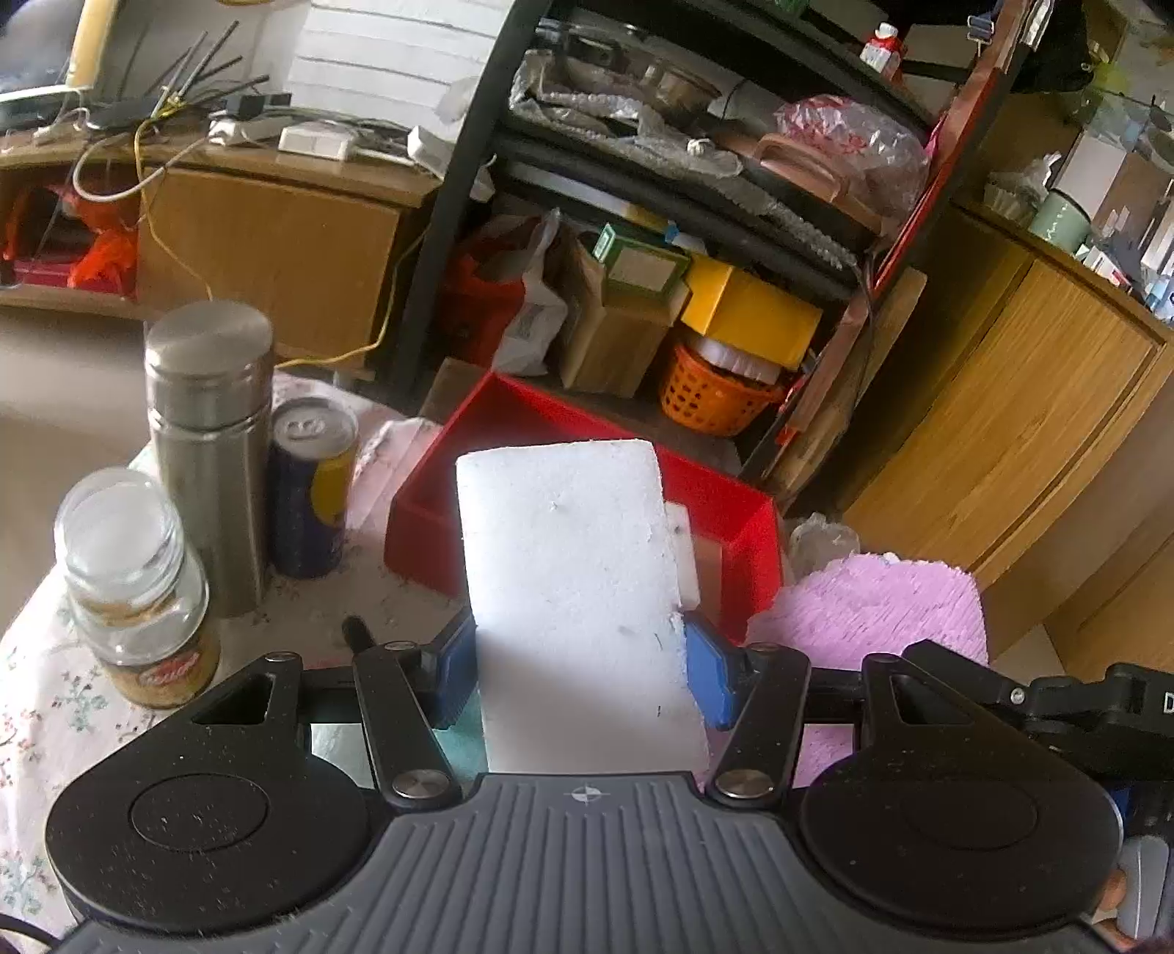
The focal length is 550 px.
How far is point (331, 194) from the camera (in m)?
0.543
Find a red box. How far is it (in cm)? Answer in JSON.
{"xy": [503, 412], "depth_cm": 47.1}
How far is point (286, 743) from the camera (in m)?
0.063
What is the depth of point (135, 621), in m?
0.166
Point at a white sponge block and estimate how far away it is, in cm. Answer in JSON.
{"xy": [569, 541], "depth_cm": 12.7}
